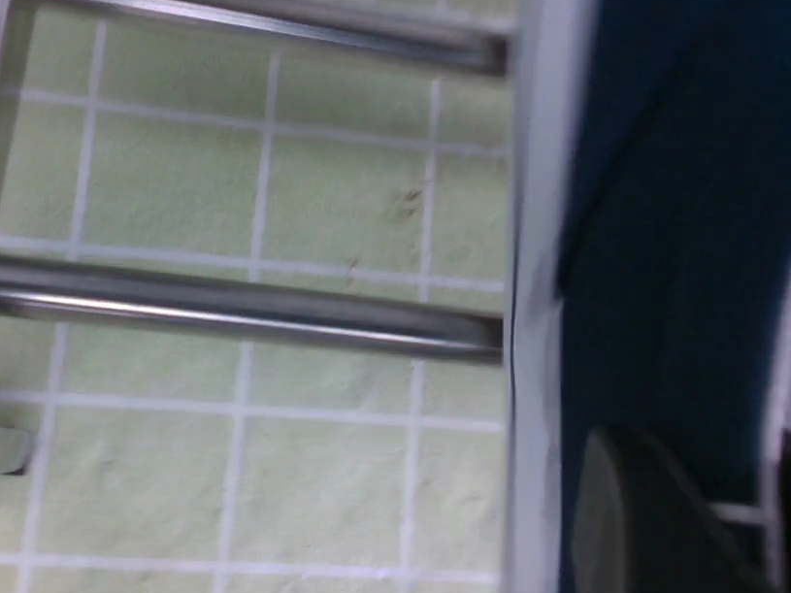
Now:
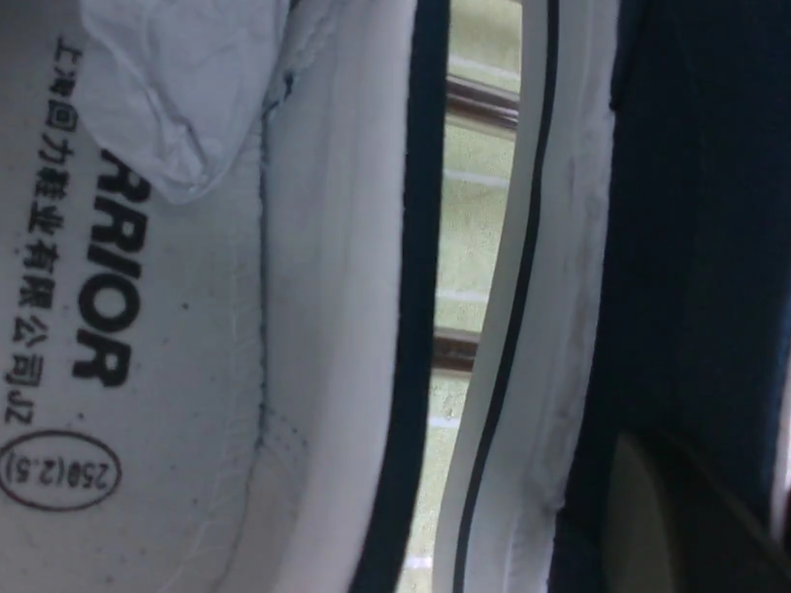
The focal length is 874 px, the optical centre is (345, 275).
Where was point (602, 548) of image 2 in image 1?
on the gripper
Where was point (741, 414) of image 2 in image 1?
on the gripper
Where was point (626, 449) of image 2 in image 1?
on the gripper
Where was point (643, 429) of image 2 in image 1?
on the gripper
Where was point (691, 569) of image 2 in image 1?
on the gripper
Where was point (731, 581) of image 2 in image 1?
on the gripper
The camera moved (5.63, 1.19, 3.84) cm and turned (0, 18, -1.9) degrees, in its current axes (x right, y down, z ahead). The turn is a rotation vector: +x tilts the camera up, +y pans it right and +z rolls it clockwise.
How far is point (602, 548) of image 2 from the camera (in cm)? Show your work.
Match in image 1: it moves with the camera, so can't triangulate
Depth by eye ~ 11.9 cm
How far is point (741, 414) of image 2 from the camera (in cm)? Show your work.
Match in image 1: it moves with the camera, so can't triangulate
Depth by eye ~ 9.9 cm
